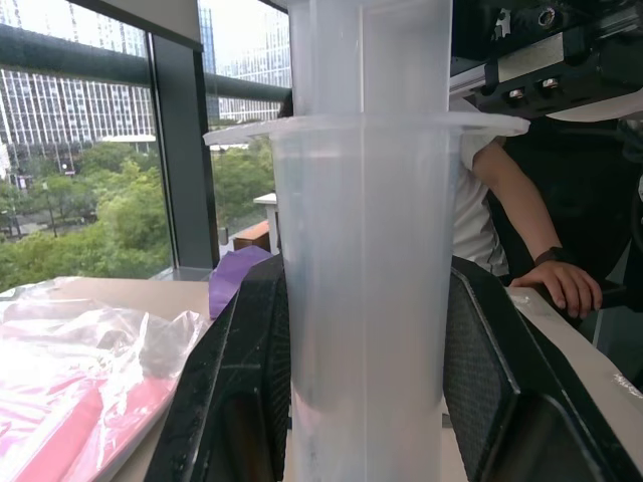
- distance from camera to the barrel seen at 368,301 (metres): 0.07
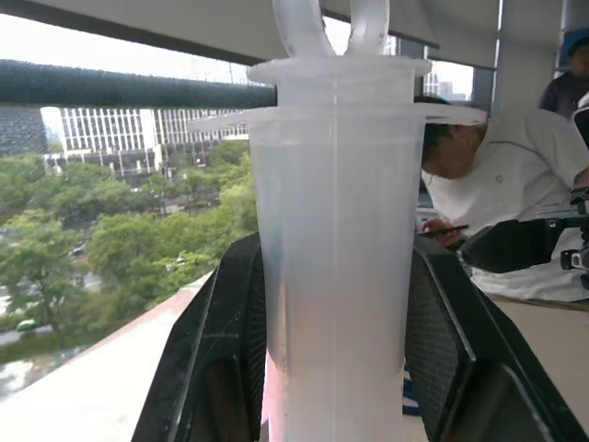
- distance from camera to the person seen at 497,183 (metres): 0.92
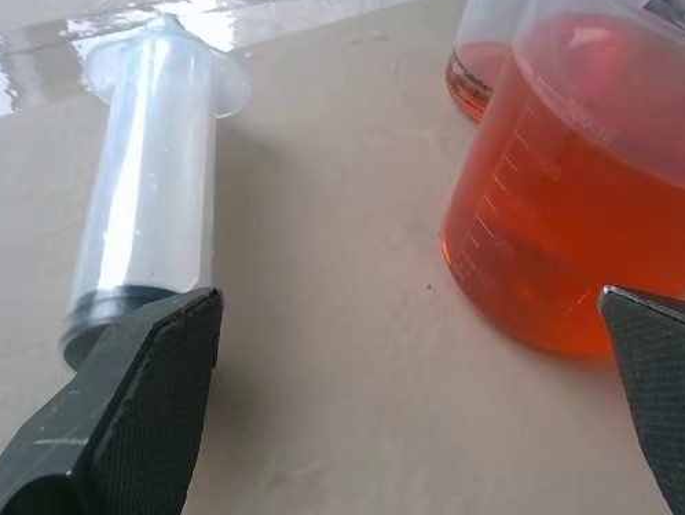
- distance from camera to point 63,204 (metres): 0.16
